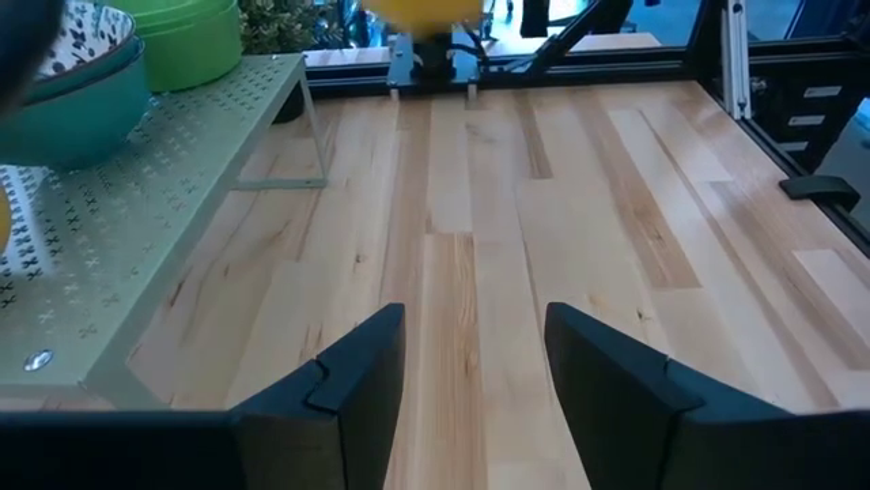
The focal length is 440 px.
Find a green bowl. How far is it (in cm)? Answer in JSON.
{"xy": [192, 52], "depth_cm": 32.2}
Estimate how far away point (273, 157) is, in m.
0.52
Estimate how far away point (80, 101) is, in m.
0.22
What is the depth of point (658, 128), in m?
0.52
